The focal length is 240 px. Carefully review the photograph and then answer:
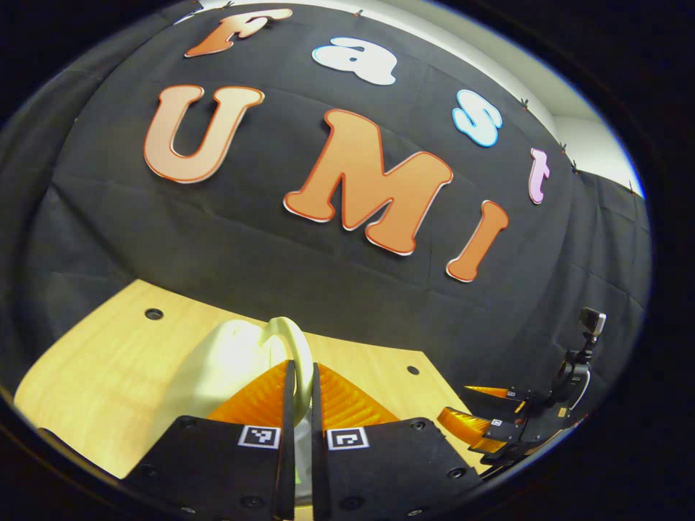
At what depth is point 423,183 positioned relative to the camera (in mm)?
534

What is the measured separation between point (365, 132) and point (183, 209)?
0.477 metres

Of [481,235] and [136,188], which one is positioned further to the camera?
[481,235]

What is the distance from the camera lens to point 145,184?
38.3 centimetres

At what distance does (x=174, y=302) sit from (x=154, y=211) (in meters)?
0.295

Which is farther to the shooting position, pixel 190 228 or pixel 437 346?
pixel 437 346

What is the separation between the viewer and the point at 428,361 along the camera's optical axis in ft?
2.661

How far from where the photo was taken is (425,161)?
20.15 inches

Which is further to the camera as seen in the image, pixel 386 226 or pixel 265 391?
pixel 386 226

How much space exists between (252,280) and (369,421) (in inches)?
21.50

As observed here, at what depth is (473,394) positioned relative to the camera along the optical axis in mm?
708

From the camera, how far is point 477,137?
523 mm

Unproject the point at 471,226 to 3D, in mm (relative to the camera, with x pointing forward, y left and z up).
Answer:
(628, -383, 114)

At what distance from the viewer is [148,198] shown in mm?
401

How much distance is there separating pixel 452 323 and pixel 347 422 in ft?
2.491

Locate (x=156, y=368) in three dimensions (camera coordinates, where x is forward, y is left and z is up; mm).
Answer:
(298, 371, -255)

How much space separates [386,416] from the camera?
0.270 feet

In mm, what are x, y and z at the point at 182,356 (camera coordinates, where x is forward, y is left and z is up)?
(367, 348, -242)

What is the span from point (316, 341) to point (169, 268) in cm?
49.2

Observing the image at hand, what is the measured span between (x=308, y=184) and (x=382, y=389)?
0.664 m

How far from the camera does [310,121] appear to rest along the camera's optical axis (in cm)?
42.2

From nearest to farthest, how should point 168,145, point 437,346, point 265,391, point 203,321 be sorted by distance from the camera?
point 265,391 < point 168,145 < point 203,321 < point 437,346

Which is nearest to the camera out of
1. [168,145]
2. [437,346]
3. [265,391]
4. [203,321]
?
[265,391]
